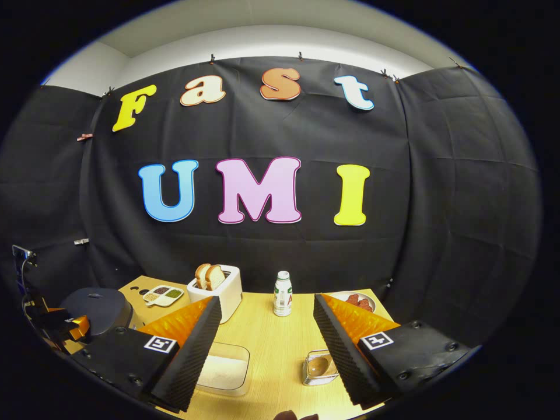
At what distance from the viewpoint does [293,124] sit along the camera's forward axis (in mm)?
766

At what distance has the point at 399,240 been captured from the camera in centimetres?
85.1

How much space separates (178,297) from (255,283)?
1.205 feet

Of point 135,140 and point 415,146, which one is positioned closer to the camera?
point 135,140

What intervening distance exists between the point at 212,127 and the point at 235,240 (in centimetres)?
60.0

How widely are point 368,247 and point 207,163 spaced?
87.9 centimetres

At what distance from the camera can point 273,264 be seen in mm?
818

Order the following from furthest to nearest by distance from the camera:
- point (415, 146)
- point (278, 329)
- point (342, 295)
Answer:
point (415, 146)
point (342, 295)
point (278, 329)

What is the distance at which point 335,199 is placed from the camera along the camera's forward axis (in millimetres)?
805

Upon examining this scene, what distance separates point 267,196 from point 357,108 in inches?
27.78

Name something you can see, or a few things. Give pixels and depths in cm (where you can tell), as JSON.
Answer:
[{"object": "divided dish", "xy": [163, 295], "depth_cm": 59.1}, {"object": "plate", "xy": [357, 301]}, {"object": "small bottle", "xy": [283, 293], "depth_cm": 53.7}, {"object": "toaster", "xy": [217, 291], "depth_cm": 49.0}, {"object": "chopstick holder", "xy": [319, 367]}]

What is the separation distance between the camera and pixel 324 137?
0.778 metres

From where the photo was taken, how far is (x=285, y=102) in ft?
2.472

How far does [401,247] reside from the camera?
85.6 centimetres

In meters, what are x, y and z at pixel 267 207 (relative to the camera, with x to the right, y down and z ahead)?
(-0.053, -0.013, 0.796)

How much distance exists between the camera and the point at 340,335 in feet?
0.242

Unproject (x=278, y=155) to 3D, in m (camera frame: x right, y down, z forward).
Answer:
(-0.003, -0.265, 0.775)

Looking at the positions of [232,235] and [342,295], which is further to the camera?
[232,235]
